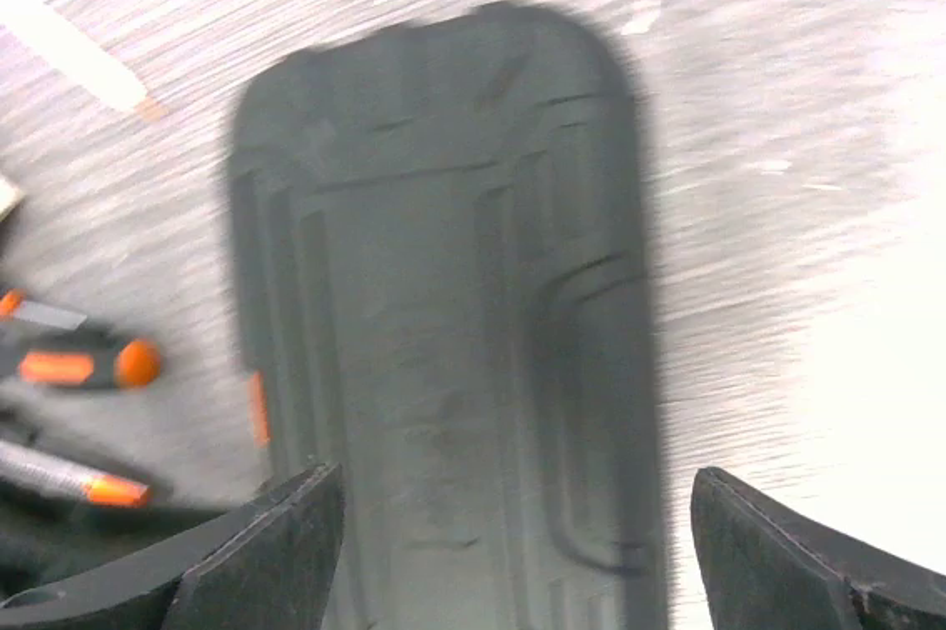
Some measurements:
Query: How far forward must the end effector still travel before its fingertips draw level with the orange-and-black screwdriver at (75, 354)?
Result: Roughly 12.4 centimeters.
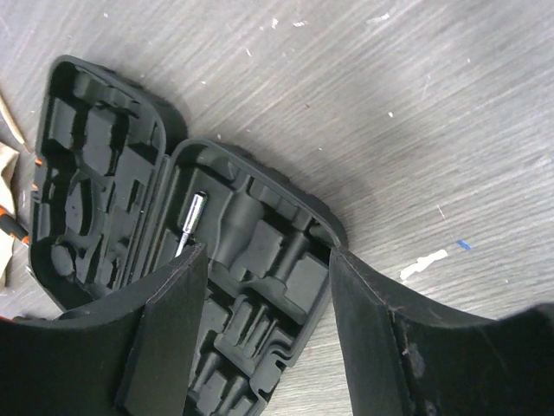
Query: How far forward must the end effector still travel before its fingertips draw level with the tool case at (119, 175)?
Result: Roughly 12.0 centimeters.
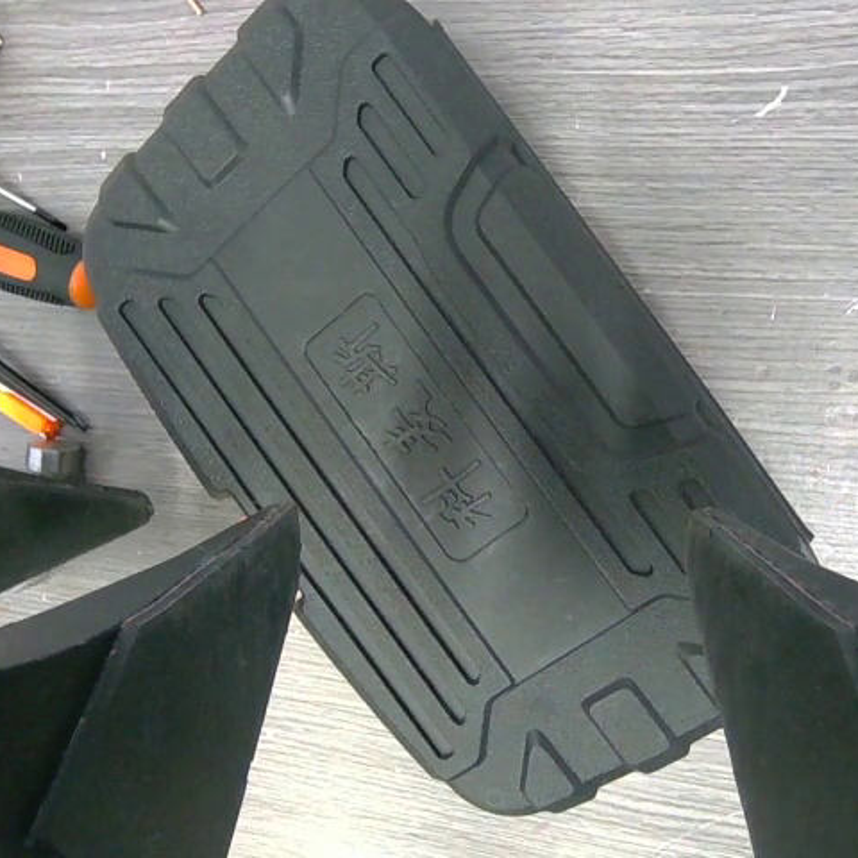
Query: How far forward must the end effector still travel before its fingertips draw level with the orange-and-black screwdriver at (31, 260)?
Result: Roughly 14.3 centimeters.
